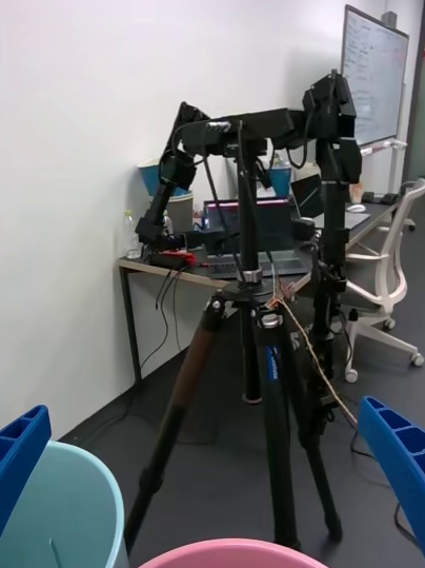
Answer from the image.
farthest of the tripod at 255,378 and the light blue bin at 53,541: tripod
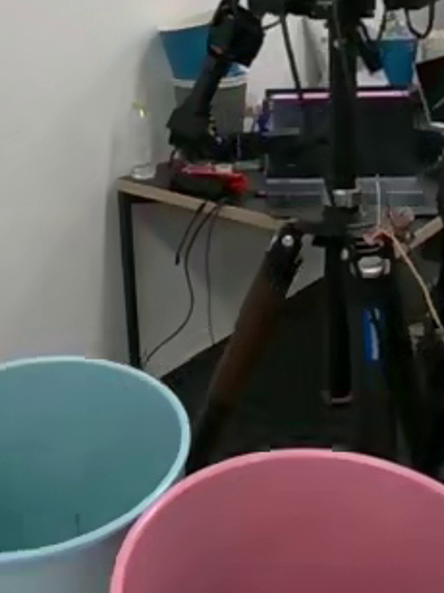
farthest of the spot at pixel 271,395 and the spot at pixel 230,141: spot at pixel 271,395
